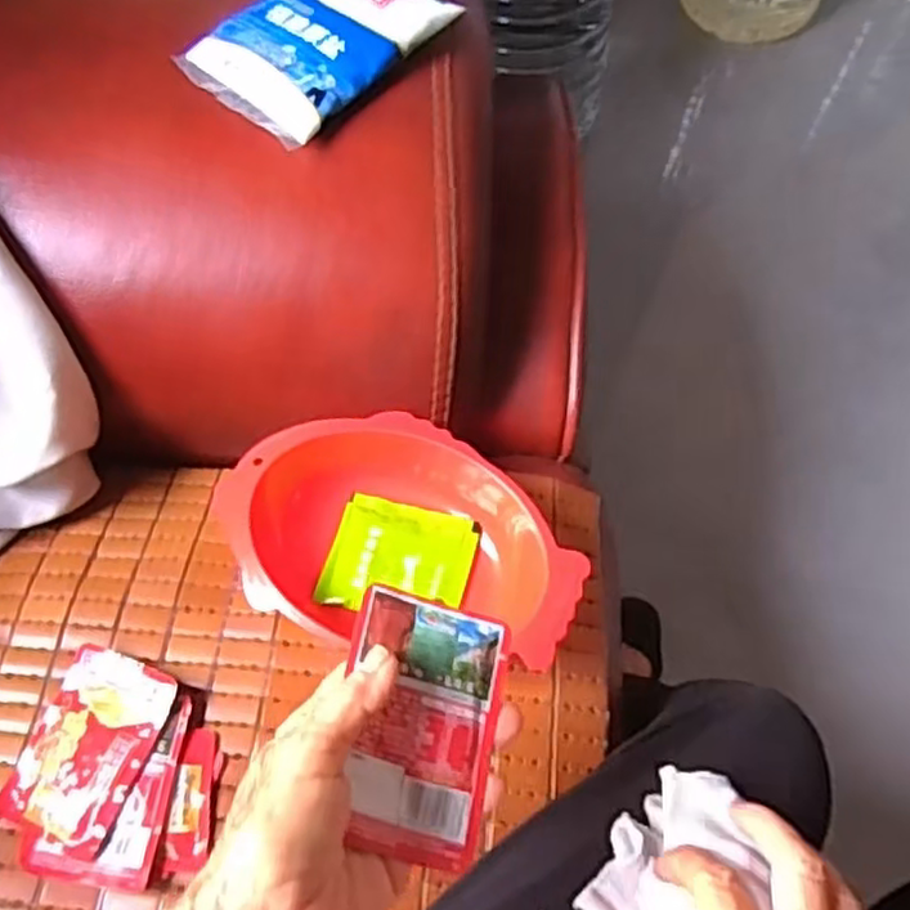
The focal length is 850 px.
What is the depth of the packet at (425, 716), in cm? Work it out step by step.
Edge pixels: (439, 605), (397, 860)
Actual size ≈ 10.7 cm
Apparent size = √((439 - 397)² + (860 - 605)²) = 258 px
Distance = focal length · actual size / apparent size = 850 · 10.7 / 258 = 35.3 cm
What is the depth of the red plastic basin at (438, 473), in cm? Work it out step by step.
Edge pixels: (211, 503), (590, 561)
Actual size ≈ 23.9 cm
Apparent size = √((590 - 211)² + (561 - 503)²) = 383 px
Distance = focal length · actual size / apparent size = 850 · 23.9 / 383 = 53.0 cm
